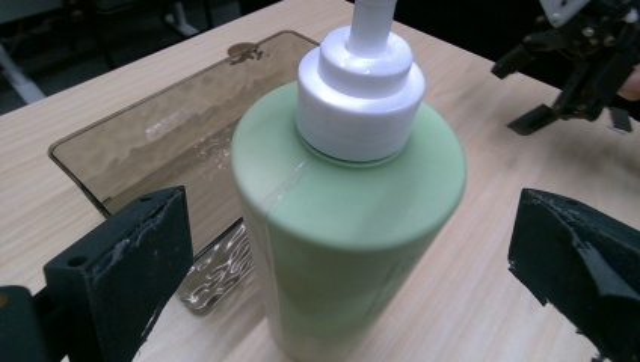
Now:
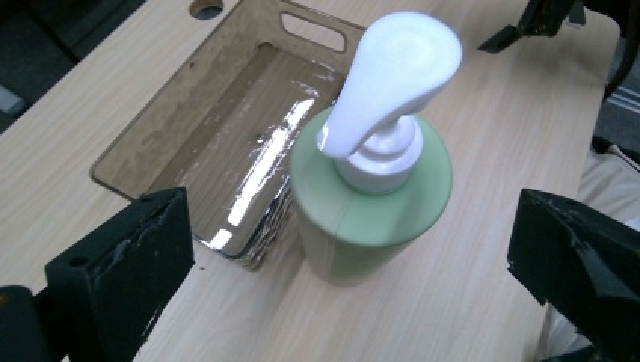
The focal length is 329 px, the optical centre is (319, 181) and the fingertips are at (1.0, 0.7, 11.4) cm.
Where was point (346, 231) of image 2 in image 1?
[286, 211]
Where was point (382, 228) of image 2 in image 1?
[346, 219]
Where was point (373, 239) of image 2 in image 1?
[327, 232]
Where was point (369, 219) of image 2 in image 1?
[328, 201]
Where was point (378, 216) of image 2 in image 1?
[343, 200]
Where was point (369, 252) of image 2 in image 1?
[320, 258]
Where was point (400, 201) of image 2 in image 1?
[382, 185]
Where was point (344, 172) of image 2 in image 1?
[301, 120]
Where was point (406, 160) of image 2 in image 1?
[396, 101]
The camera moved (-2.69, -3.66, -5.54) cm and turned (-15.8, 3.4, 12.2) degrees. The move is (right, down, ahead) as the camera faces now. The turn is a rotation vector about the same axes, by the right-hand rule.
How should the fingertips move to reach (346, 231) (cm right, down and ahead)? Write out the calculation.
Match in image 1: (286, 211)
Lens distortion: small
Without the rotation = (286, 211) rotated by (15.8, -3.4, -12.2) degrees = (263, 129)
Shift in y = 129 − 231 = -102 px
Pixels from centre = 129 − 181 = -52 px
Depth = (focal length × move down − pixels from centre × move ahead) ÷ shift = (329 × (-3.66) − (-52) × (-5.54)) ÷ (-102) = (-1204.14 − 288.08) ÷ (-102) = -1492.22 ÷ (-102) = 14.6 cm
Right of the camera = (x − centre x) × depth ÷ focal length = (346 − 319) × 14.6 ÷ 329 = 1.2 cm
Down from the camera = (y − centre y) × depth ÷ focal length = (231 − 181) × 14.6 ÷ 329 = 2.2 cm
Offset = (right, down, depth) − fingertips = (1.2, 2.2, 14.6) − (1.0, 0.7, 11.4) = (0.2, 1.5, 3.2) cm
Between the fingers? no
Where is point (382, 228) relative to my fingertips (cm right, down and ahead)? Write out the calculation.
Match in image 1: (346, 219)
Lens distortion: small
Without the rotation = (346, 219) rotated by (15.8, -3.4, -12.2) degrees = (324, 124)
Shift in y = 124 − 228 = -104 px
Pixels from centre = 124 − 181 = -57 px
Depth = (focal length × move down − pixels from centre × move ahead) ÷ shift = (329 × (-3.66) − (-57) × (-5.54)) ÷ (-104) = (-1204.14 − 315.78) ÷ (-104) = -1519.92 ÷ (-104) = 14.6 cm
Right of the camera = (x − centre x) × depth ÷ focal length = (382 − 319) × 14.6 ÷ 329 = 2.8 cm
Down from the camera = (y − centre y) × depth ÷ focal length = (228 − 181) × 14.6 ÷ 329 = 2.1 cm
Offset = (right, down, depth) − fingertips = (2.8, 2.1, 14.6) − (1.0, 0.7, 11.4) = (1.8, 1.4, 3.2) cm
Between the fingers? no
